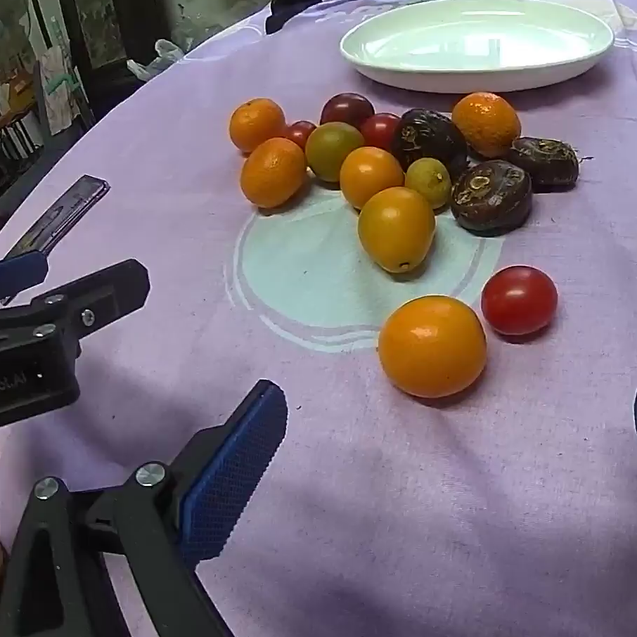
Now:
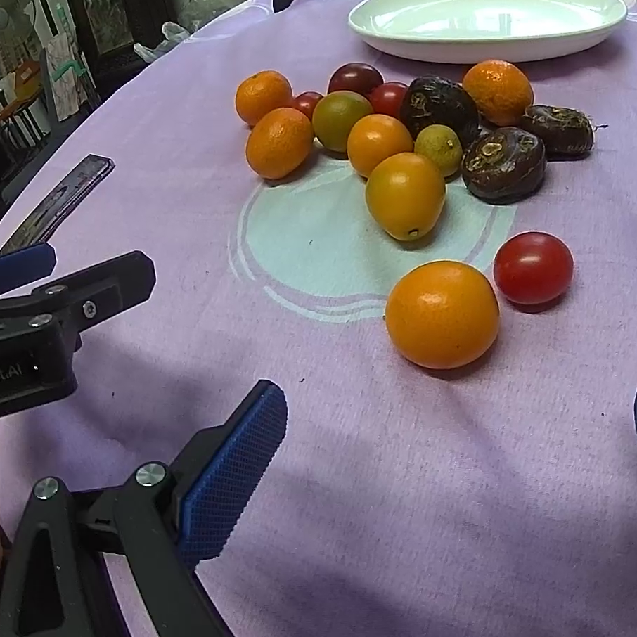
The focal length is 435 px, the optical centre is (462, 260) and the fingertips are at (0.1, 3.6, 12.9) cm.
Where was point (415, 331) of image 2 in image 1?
[407, 361]
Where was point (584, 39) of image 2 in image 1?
[572, 68]
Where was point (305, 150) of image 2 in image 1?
[298, 180]
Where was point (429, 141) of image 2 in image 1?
[419, 175]
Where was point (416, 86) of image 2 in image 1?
[407, 120]
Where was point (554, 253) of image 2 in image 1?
[539, 286]
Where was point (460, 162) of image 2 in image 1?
[449, 195]
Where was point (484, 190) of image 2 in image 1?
[472, 223]
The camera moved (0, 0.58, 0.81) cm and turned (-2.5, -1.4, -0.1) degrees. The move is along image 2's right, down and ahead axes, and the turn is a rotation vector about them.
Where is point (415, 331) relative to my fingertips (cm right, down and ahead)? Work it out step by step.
Same point in image 1: (407, 361)
Lens distortion: too large to triangulate
Depth ≈ 14.0 cm
Right of the camera = (x − centre x) × depth ÷ focal length = (415 − 462) × 14.0 ÷ 435 = -1.5 cm
Down from the camera = (y − centre y) × depth ÷ focal length = (331 − 260) × 14.0 ÷ 435 = 2.3 cm
From the fingertips = (right, down, depth) − fingertips = (-1.5, 2.3, 14.0) − (0.1, 3.6, 12.9) = (-1.6, -1.3, 1.1) cm
Between the fingers? maybe
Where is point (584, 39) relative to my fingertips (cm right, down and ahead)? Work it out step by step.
Same point in image 1: (572, 68)
Lens distortion: too large to triangulate
Depth ≈ 28.2 cm
Right of the camera ≈ 9.0 cm
Down from the camera ≈ -16.3 cm
From the fingertips = (right, down, depth) − fingertips = (9.0, -16.3, 28.2) − (0.1, 3.6, 12.9) = (8.9, -19.9, 15.3) cm
Between the fingers? no
